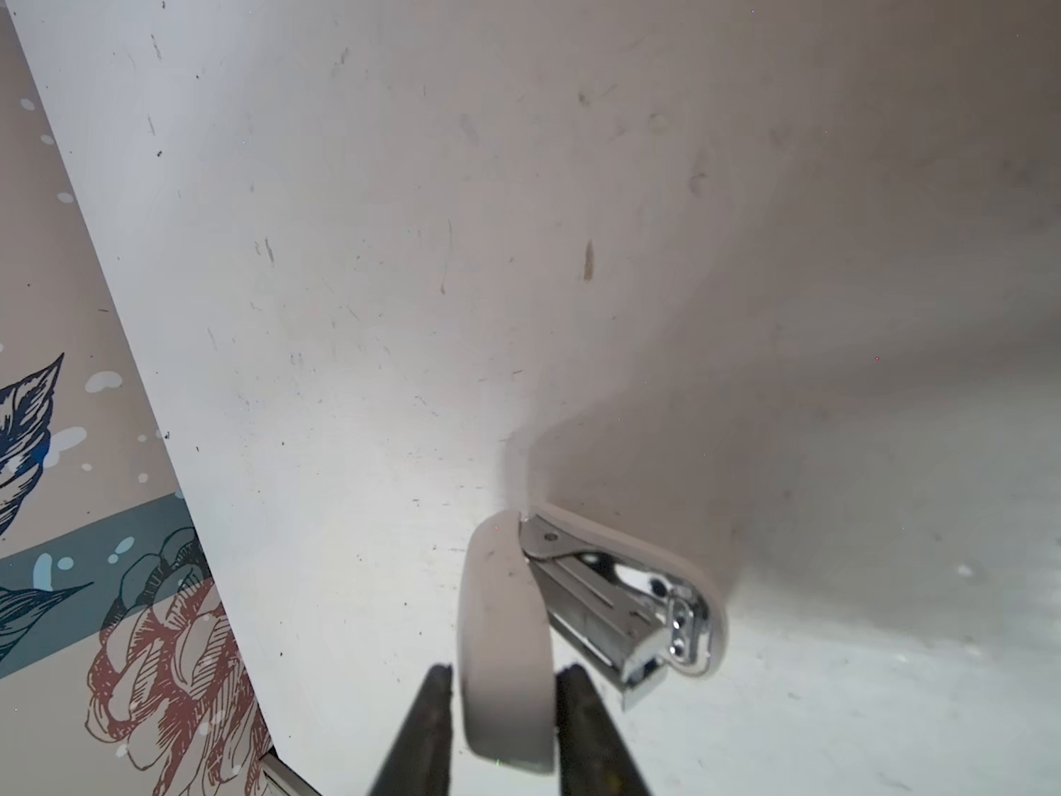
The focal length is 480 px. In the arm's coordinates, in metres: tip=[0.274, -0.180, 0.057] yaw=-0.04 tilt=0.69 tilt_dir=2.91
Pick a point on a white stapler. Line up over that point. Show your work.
White stapler: pixel (505, 611)
Going straight down, the gripper lands at: (497, 692)
Offset right in the picture ~ -0.003 m
Offset up in the picture ~ 0.013 m
Picture right, in the arm's axes = (cos(yaw), sin(yaw)) = (cos(-0.04), sin(-0.04)) = (0.999, -0.040)
Picture up, in the arm's axes = (-sin(yaw), cos(yaw)) = (0.040, 0.999)
Move = offset right * picture right + offset up * picture up = -0.003 * (0.999, -0.040) + 0.013 * (0.040, 0.999) = (-0.002, 0.013) m
Target = tip + move = (0.274, -0.180) + (-0.002, 0.013) = (0.272, -0.167) m
Length of the move = sqrt((-0.002)**2 + 0.013**2) = 0.013 m
Already lined up (within 0.02 m)? 0.013 < 0.02, so yes
